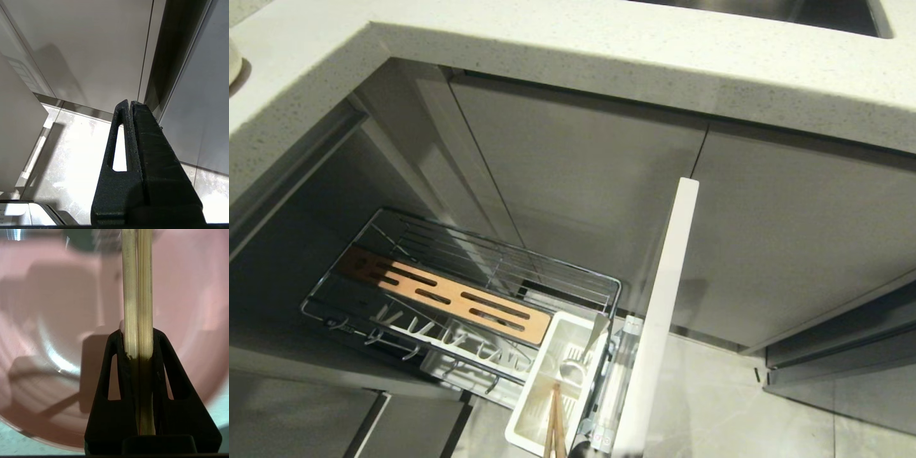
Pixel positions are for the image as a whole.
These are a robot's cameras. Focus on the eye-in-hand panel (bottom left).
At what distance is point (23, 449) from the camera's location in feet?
0.496

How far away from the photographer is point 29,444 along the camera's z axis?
0.152 metres

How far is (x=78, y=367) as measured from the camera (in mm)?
156

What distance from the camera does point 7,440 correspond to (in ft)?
0.489
